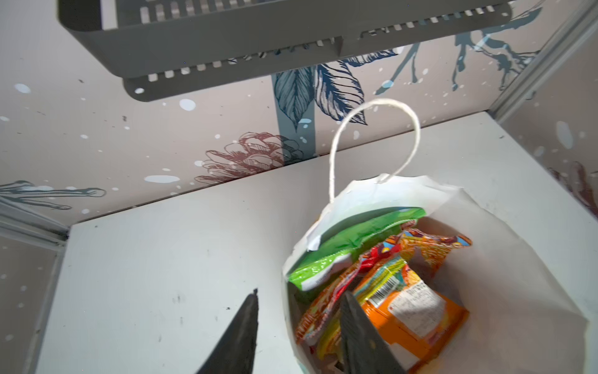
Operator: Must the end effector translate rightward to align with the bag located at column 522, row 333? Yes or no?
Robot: yes
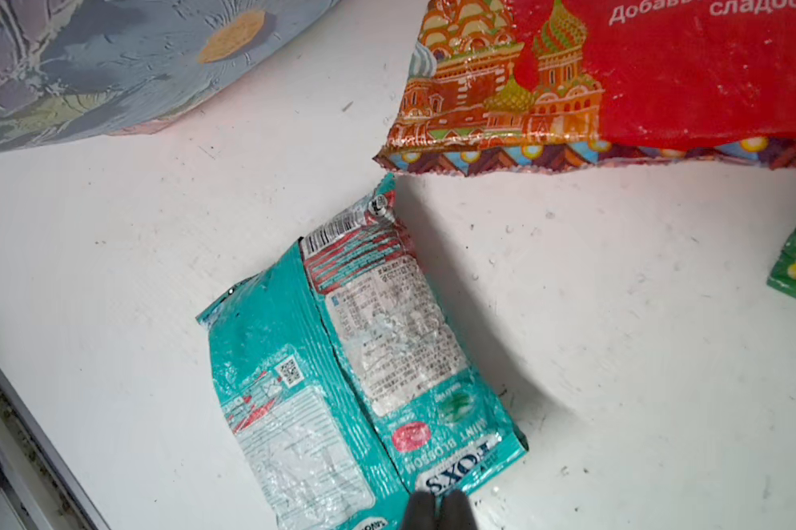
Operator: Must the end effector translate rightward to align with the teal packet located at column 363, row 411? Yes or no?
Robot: no
